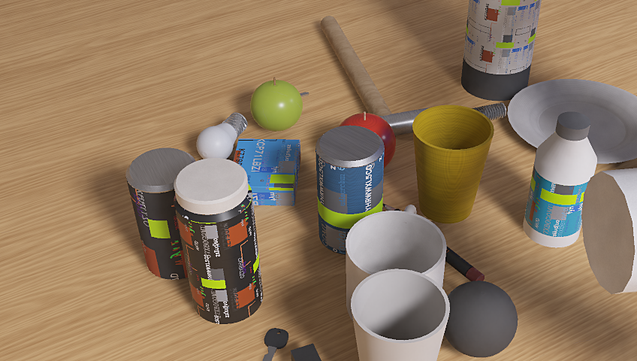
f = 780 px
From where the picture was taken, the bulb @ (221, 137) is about 35 in away.
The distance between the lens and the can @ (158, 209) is 28 in.
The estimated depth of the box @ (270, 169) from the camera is 34 in.
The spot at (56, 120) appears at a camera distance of 40 in.
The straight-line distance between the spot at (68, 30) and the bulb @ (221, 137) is 17 in.
